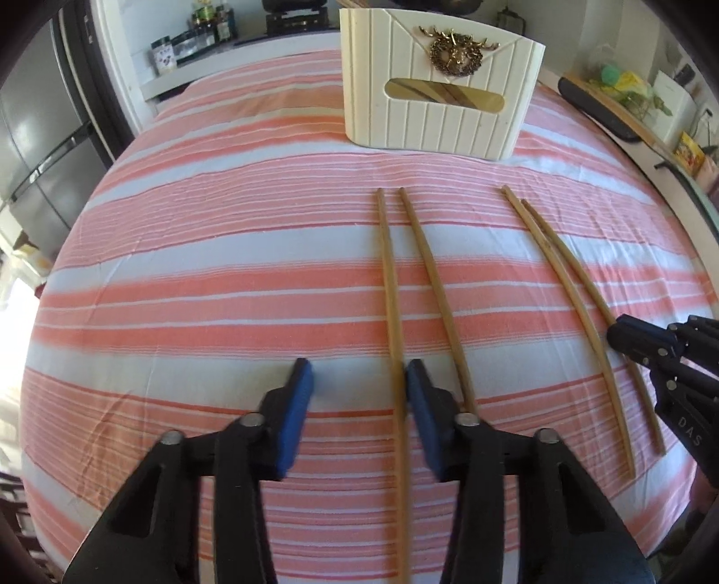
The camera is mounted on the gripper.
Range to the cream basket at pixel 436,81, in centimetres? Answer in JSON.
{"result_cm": 15.2}

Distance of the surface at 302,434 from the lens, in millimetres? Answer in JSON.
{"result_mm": 109}

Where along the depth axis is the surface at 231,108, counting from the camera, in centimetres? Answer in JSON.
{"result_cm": 27.6}

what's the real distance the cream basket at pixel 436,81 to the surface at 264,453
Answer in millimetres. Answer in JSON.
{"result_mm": 234}

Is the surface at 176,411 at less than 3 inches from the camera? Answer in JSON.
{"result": false}

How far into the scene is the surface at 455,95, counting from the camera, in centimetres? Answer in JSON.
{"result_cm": 16.0}

